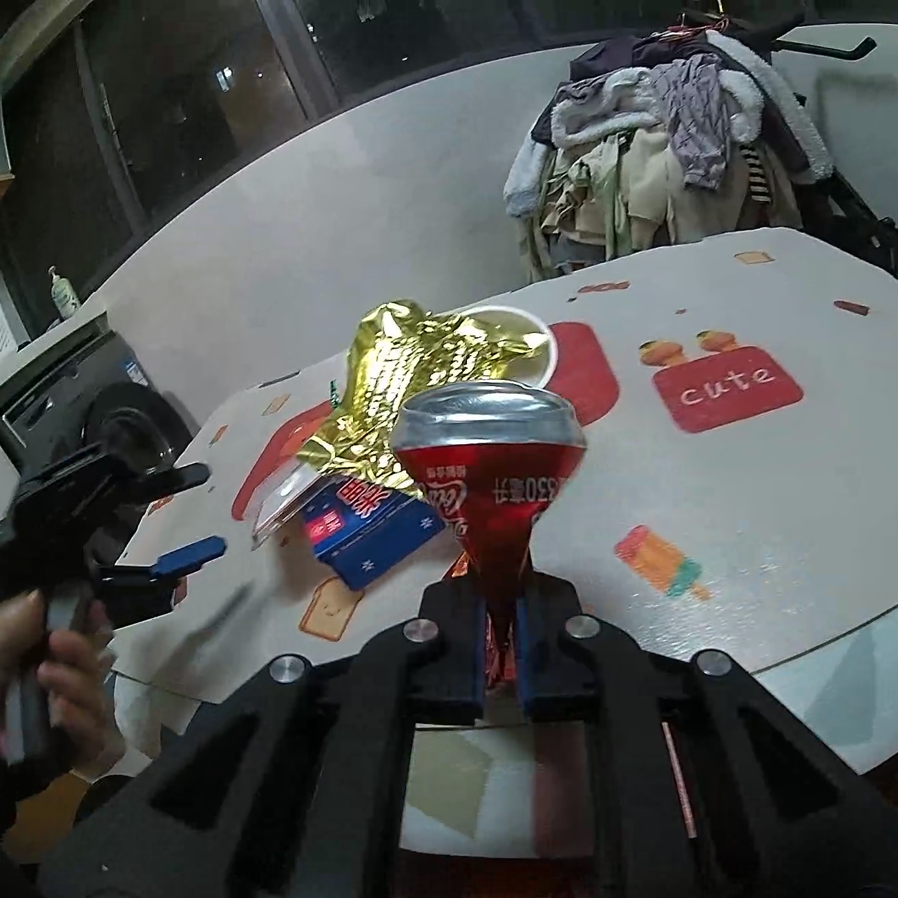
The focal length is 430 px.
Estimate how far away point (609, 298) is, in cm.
41.6
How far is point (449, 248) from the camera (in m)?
1.118
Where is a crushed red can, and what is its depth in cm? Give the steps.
Position in the image: (488, 450)
Edges: (452, 527), (582, 457)
Apparent size = √((582 - 452)² + (527 - 457)²) = 148 px
Actual size ≈ 3.4 cm
Distance = focal length · actual size / apparent size = 430 · 3.4 / 148 = 9.9 cm
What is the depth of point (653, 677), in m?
0.062
